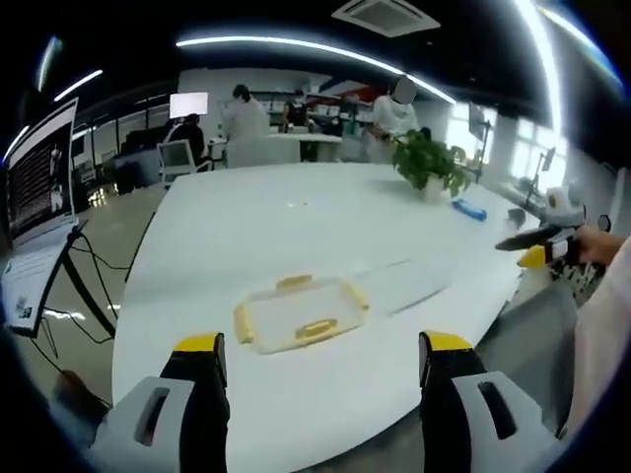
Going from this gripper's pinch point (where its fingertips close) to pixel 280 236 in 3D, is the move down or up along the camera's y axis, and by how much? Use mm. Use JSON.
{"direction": "up", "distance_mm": 52}

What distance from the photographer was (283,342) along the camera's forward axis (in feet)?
0.84

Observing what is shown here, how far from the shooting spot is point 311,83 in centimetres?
416.8

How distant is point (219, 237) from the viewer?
17.93 inches

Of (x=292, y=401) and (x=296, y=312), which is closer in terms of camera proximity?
(x=292, y=401)

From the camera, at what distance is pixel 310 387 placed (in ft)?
0.67

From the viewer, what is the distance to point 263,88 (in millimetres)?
3797

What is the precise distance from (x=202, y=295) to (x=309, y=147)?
4074 mm

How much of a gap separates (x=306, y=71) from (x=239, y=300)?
5605mm

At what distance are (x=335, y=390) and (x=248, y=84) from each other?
17.258ft

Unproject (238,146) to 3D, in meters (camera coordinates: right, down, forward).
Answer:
(-0.460, -0.497, 1.010)

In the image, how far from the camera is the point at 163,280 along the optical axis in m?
0.31

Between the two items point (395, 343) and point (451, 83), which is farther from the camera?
point (451, 83)

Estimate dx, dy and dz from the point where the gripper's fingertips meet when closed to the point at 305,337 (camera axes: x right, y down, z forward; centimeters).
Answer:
(-2.0, 8.4, 13.0)

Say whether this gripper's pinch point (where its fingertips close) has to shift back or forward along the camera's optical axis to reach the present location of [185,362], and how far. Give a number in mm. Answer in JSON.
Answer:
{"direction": "back", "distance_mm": 58}

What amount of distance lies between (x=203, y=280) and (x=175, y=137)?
208.4 cm

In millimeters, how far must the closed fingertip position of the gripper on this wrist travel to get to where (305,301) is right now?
212

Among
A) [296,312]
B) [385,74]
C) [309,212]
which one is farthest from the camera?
[385,74]

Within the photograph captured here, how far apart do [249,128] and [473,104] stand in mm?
2458

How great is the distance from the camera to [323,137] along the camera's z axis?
3.06 meters

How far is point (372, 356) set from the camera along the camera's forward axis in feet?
0.81

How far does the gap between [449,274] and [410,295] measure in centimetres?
14.1

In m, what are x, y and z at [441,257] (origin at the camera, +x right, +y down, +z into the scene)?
(0.302, 0.053, 0.467)

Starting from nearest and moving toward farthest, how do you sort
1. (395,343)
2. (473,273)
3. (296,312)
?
(395,343)
(296,312)
(473,273)

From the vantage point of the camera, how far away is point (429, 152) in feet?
2.40

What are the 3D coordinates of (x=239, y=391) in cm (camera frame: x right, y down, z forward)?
(-9.9, 18.6, 18.5)

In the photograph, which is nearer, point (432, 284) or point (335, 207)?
point (432, 284)
